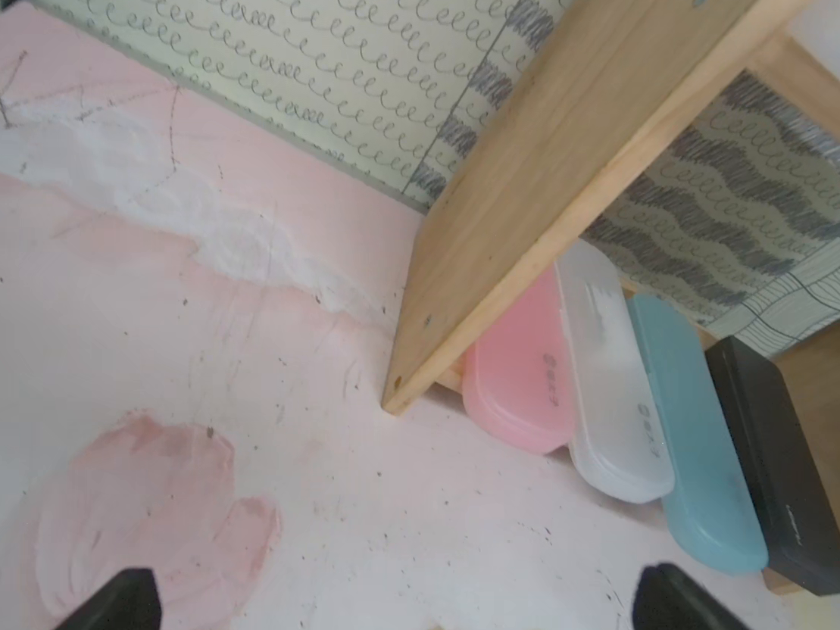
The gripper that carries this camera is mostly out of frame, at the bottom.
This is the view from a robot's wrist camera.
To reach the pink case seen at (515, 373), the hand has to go right.
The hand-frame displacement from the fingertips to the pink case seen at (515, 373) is 7.3 centimetres right, 9.0 centimetres down and 20.3 centimetres forward.
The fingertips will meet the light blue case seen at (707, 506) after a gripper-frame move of 20.4 centimetres right, 17.3 centimetres down and 18.1 centimetres forward.
